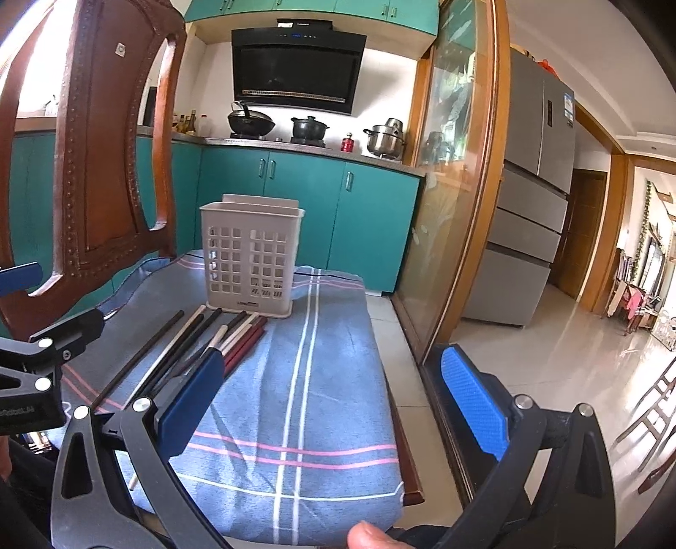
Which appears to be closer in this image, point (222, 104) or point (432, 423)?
point (432, 423)

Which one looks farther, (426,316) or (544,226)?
(544,226)

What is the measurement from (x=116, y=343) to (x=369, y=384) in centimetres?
30.3

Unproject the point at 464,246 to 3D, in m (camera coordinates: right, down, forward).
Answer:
(0.445, -0.098, 0.816)

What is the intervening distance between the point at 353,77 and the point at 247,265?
1648mm

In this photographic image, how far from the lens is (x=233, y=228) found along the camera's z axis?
0.322 m

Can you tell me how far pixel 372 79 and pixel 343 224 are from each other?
47.53 inches

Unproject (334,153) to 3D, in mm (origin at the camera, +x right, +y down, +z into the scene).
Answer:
(-2, -636, 1256)

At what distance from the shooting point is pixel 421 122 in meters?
1.456

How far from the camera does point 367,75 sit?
1509mm

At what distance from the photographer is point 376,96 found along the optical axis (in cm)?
156.7

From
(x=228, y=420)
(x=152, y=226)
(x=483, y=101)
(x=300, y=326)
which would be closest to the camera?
(x=228, y=420)

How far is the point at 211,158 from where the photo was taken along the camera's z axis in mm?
1250

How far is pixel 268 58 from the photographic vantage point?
124.2 cm

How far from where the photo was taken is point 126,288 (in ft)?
1.063

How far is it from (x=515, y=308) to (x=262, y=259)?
5.476ft

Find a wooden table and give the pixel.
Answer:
[412,456]

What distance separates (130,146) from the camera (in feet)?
0.897
